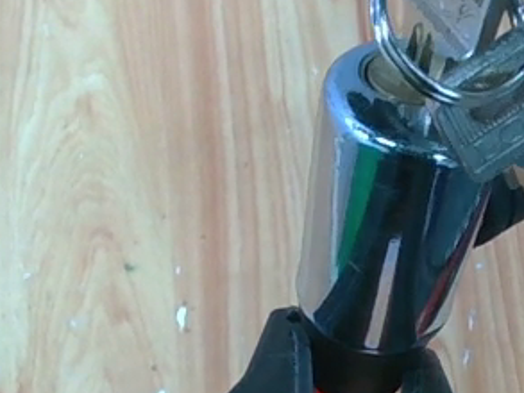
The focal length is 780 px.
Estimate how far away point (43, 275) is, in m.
0.266
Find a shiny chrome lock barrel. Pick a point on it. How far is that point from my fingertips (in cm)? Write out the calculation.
Where the fingertips would meet: pixel (369, 356), depth ≈ 14.9 cm
Shiny chrome lock barrel: pixel (394, 197), depth ≈ 10.1 cm
Forward = object depth − fingertip depth = 10.1 − 14.9 = -4.8 cm
Right of the fingertips ≈ 0.3 cm
Down from the fingertips ≈ -2.7 cm
Total distance = √(forward² + right² + down²) = √((-4.8)² + 0.3² + (-2.7)²) = 5.5 cm
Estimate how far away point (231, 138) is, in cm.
25.6
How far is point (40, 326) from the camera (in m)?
0.263
